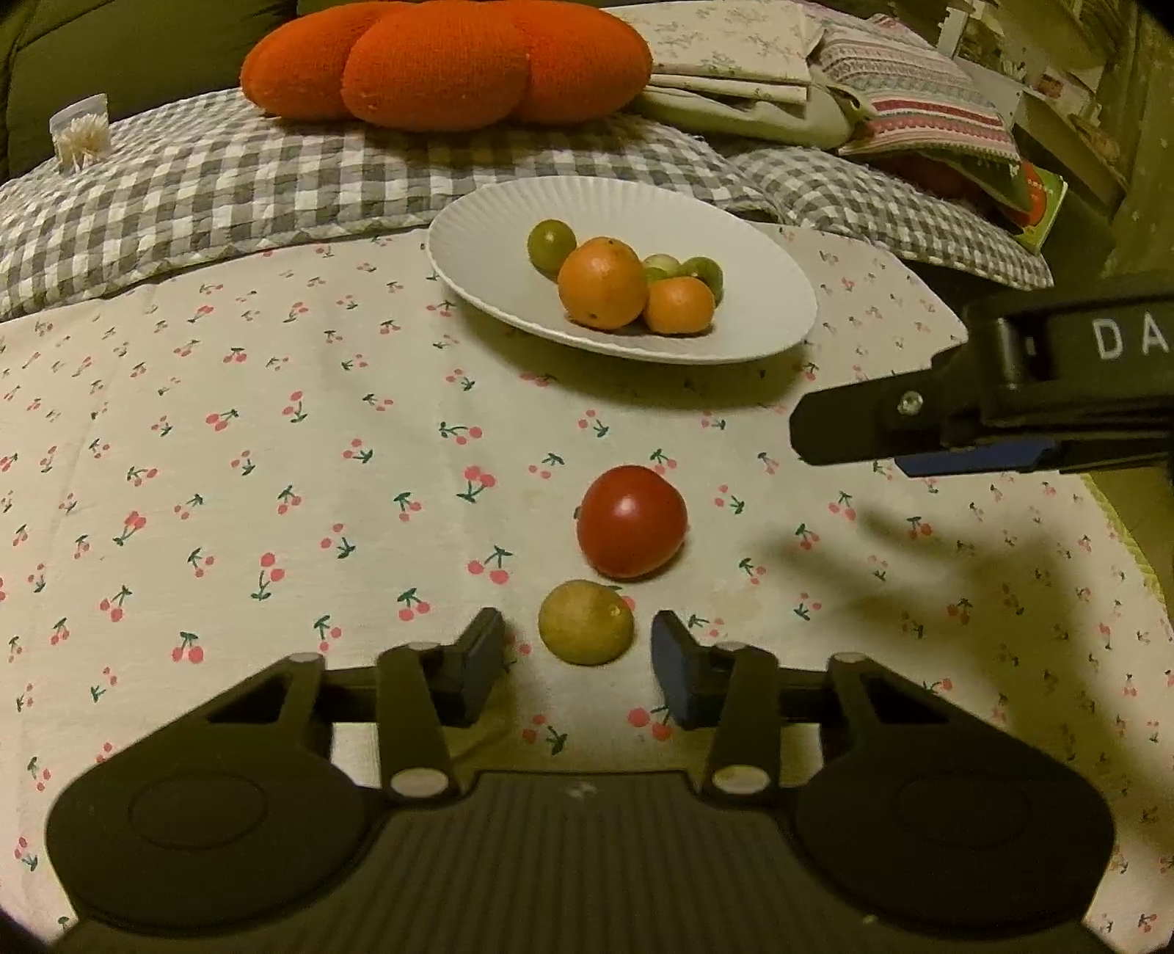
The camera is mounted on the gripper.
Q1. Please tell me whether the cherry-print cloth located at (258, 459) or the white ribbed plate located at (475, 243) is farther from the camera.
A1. The white ribbed plate.

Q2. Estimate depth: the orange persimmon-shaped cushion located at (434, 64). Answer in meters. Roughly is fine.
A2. About 0.26 m.

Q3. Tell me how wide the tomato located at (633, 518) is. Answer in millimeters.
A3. About 38 mm.

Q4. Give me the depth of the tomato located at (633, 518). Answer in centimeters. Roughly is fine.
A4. About 18 cm.

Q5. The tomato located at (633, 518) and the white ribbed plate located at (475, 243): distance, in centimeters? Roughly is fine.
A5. About 19 cm.

